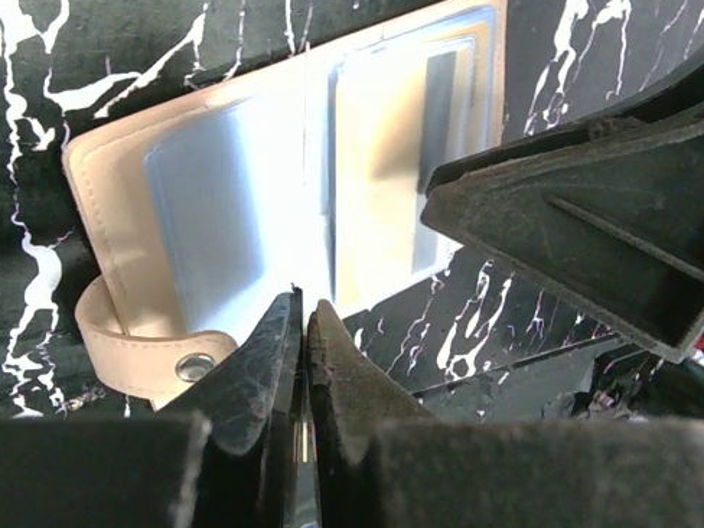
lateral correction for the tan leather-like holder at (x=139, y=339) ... left
